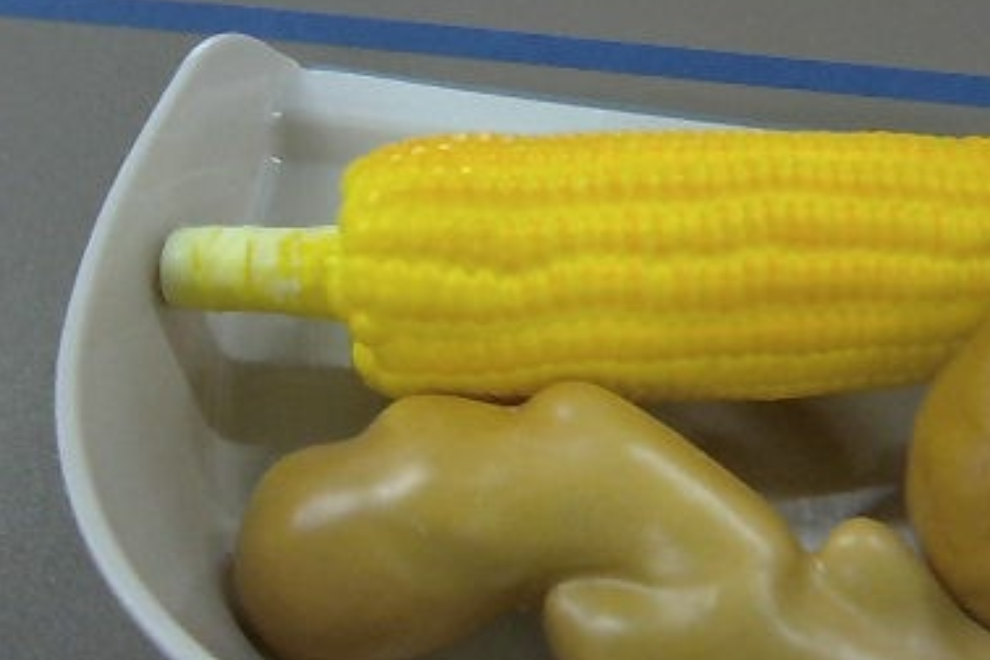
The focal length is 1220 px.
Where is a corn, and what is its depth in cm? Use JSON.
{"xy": [695, 260], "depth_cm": 19.5}
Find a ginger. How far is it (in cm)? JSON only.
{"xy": [705, 637], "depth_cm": 17.6}
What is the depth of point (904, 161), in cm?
20.5
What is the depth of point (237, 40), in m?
0.274
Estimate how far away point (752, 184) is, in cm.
19.9
